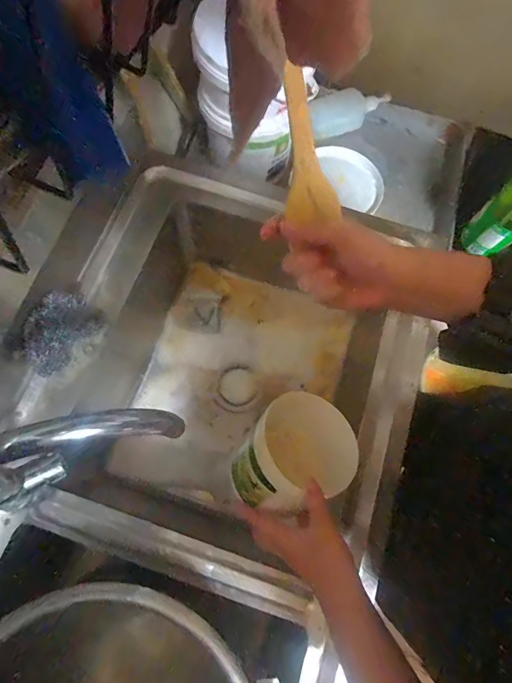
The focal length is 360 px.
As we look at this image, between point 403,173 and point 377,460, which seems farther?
point 403,173

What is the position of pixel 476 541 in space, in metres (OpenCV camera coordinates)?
(0.291, 0.264, 0.469)

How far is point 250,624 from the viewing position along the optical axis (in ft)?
1.594

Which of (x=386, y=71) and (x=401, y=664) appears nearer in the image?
(x=401, y=664)

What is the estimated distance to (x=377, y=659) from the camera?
313 mm

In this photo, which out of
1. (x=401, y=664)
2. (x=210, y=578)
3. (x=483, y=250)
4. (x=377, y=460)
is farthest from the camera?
(x=483, y=250)

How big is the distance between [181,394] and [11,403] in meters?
0.287

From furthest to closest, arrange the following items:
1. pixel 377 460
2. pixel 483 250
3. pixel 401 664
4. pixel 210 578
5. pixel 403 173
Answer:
1. pixel 403 173
2. pixel 483 250
3. pixel 377 460
4. pixel 210 578
5. pixel 401 664

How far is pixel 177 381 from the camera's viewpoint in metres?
0.723

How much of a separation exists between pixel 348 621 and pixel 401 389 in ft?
1.055

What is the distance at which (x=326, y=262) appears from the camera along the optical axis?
1.038 feet

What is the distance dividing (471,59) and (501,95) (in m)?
0.130

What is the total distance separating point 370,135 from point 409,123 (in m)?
0.112

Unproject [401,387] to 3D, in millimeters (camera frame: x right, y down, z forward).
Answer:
(227, 71, 553)

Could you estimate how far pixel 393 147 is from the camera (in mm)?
843

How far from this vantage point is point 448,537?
0.477 metres

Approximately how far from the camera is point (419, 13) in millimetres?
752

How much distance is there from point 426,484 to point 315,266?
38.3 centimetres

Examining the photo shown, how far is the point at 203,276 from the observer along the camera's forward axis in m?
0.793

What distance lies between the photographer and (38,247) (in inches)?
19.46

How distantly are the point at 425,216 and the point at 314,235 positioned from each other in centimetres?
62.5

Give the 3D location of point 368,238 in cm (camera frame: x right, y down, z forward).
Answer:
(9.9, -9.1, 31.3)

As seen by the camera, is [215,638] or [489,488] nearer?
[215,638]
